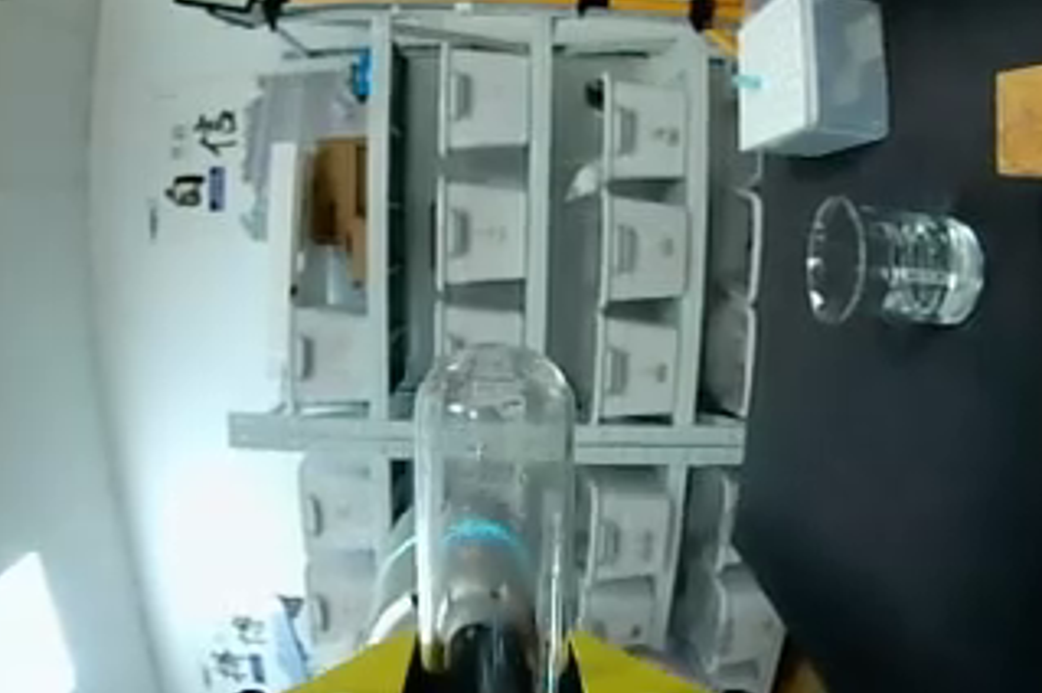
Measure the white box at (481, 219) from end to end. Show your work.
True span ≈ 25.7 cm
Endpoints: (481, 184), (481, 282)
Span in the image = 282 - 184 = 98 px
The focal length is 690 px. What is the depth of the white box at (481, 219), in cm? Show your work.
Depth = focal length × true span / span in the image = 690 × 25.7 / 98 = 180.9 cm
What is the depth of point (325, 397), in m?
1.868
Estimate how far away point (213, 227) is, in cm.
227.5
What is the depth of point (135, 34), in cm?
210.4
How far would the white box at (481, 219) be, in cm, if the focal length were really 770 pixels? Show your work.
Depth = focal length × true span / span in the image = 770 × 25.7 / 98 = 201.9 cm
